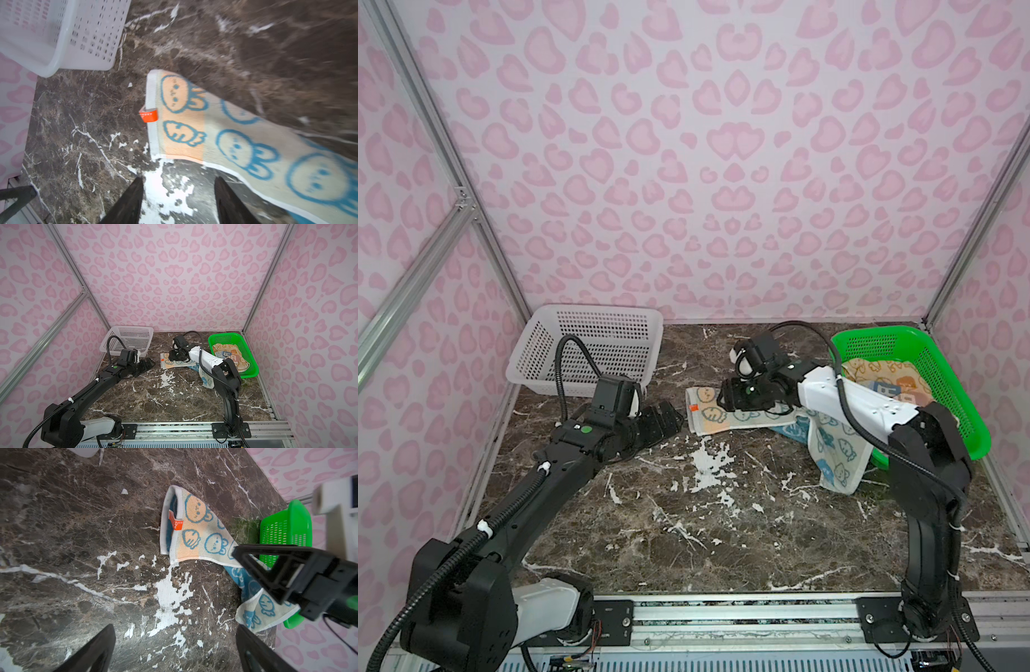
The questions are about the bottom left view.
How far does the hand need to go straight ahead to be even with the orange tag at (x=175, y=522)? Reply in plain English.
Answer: Still 151 mm.
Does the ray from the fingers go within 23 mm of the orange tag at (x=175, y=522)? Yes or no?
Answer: no
